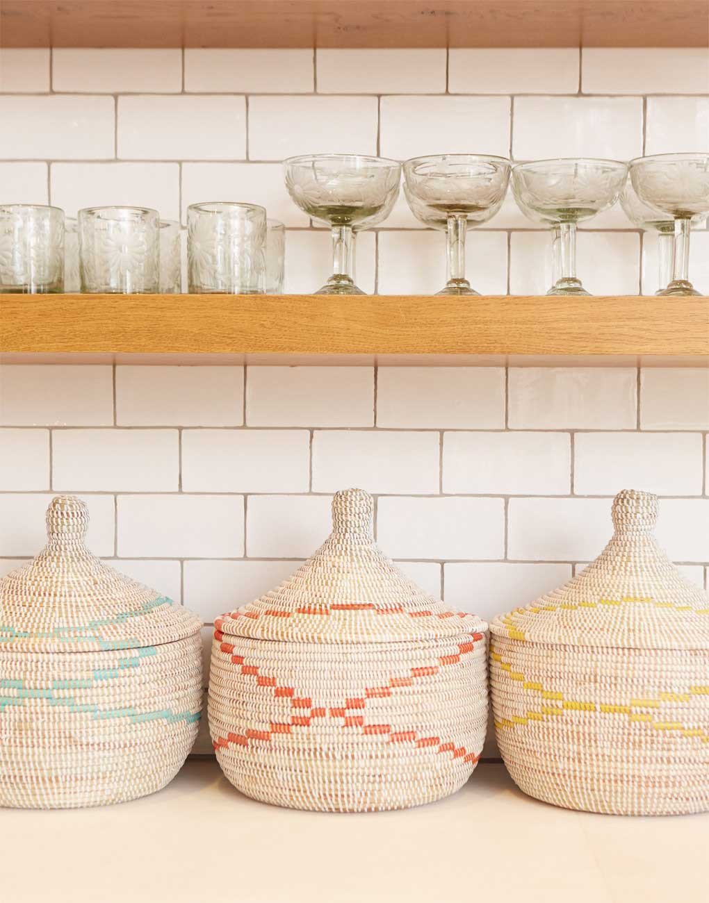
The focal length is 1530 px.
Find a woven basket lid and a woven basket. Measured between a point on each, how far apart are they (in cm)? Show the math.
Woven basket lid: pixel (347, 592), depth ≈ 156.6 cm
Woven basket: pixel (347, 682), depth ≈ 152.2 cm
Gap in the image plane ≈ 8.5 cm
Depth gap = 156.6 − 152.2 = 4.4 cm
Distance = √(gap in the image plane² + depth gap²) = √(8.5² + 4.4²) = 9.6 cm
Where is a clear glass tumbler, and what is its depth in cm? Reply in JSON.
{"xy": [226, 249], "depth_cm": 157.1}
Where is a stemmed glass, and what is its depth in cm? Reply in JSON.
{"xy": [456, 201], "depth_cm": 157.1}
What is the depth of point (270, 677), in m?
1.537
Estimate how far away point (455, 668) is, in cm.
155.5
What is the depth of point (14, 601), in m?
1.566
